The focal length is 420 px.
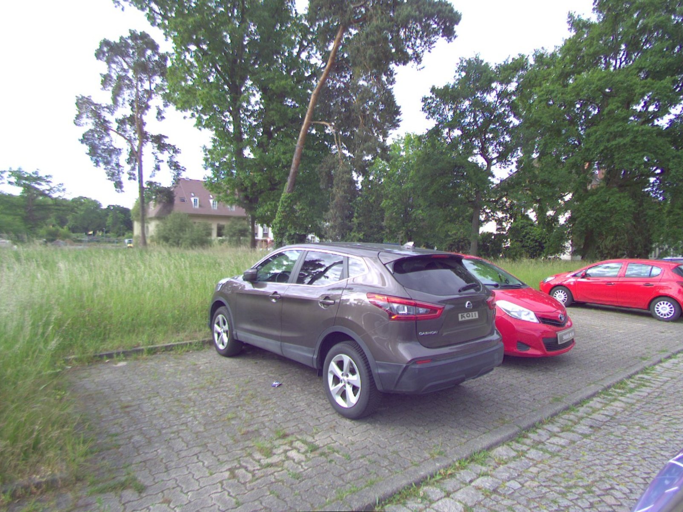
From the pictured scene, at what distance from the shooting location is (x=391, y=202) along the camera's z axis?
5374 cm

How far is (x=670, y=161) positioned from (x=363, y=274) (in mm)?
43335

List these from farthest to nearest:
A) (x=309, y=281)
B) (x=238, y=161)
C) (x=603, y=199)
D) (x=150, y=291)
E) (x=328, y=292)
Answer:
(x=603, y=199) → (x=238, y=161) → (x=150, y=291) → (x=309, y=281) → (x=328, y=292)

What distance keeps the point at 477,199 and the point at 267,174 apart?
1785 centimetres

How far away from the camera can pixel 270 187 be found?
1294 inches

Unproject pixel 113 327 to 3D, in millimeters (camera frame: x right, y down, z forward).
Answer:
(-3290, 997, 6136)

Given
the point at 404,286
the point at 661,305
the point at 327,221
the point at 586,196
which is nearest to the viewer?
the point at 404,286

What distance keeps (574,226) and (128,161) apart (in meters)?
43.9

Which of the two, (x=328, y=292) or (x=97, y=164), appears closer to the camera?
(x=328, y=292)

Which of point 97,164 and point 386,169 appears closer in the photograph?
point 97,164

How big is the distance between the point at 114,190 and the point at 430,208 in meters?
31.0

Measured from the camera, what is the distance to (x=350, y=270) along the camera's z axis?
13.6ft

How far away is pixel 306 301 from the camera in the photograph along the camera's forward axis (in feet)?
14.6

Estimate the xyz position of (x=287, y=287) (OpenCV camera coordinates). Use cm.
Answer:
(-61, 34, 479)

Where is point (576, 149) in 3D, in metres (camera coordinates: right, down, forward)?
(24.13, -10.58, 43.39)

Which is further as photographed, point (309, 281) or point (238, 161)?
point (238, 161)

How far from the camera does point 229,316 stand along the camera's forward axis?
5.80 meters

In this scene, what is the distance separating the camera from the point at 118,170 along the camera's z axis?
139ft

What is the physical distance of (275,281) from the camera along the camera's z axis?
198 inches

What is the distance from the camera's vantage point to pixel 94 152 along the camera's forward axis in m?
40.6

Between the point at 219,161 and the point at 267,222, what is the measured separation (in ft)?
20.4

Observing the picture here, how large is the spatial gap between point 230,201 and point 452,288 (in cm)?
3017

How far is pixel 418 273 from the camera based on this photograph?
4.00 m
